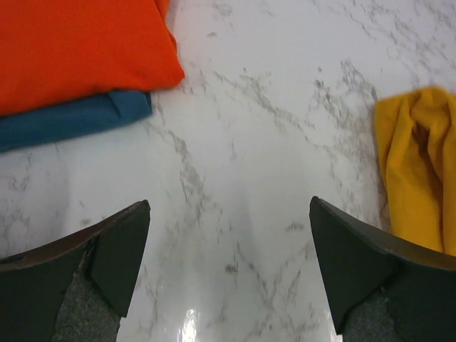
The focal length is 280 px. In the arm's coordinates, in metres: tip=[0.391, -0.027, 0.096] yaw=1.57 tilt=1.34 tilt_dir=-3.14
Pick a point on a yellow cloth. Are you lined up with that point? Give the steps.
Yellow cloth: at (415, 122)
Going straight down, the gripper lands at: (230, 241)
Error right in the picture ≈ 0.153 m
Error up in the picture ≈ 0.087 m
Picture right, in the arm's axes = (cos(yaw), sin(yaw)) = (cos(1.57), sin(1.57)) = (0.001, 1.000)
Picture up, in the arm's axes = (-sin(yaw), cos(yaw)) = (-1.000, 0.001)
Move = error right × picture right + error up × picture up = 0.153 × (0.001, 1.000) + 0.087 × (-1.000, 0.001) = (-0.087, 0.153) m
New position = tip + move = (0.391, -0.027) + (-0.087, 0.153) = (0.304, 0.126) m
Length of the move = √((-0.087)² + 0.153²) = 0.176 m
Lined up (within 0.02 m)? 0.176 ≥ 0.02, so no
